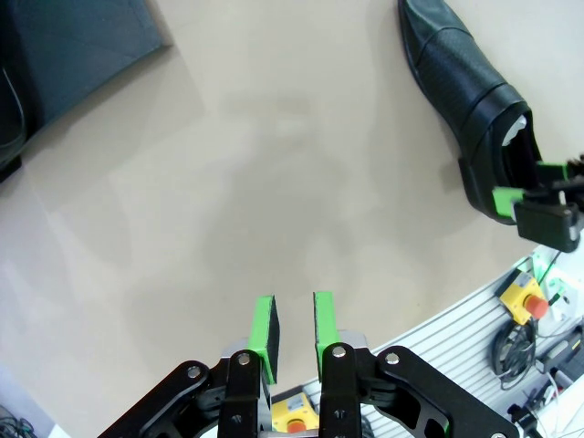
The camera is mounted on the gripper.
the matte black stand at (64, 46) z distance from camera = 20.6 cm
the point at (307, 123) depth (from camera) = 31.6 cm
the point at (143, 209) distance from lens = 31.9 cm
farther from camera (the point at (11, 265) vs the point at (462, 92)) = the point at (11, 265)
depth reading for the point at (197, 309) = 35.1 cm
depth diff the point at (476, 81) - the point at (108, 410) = -12.2 cm
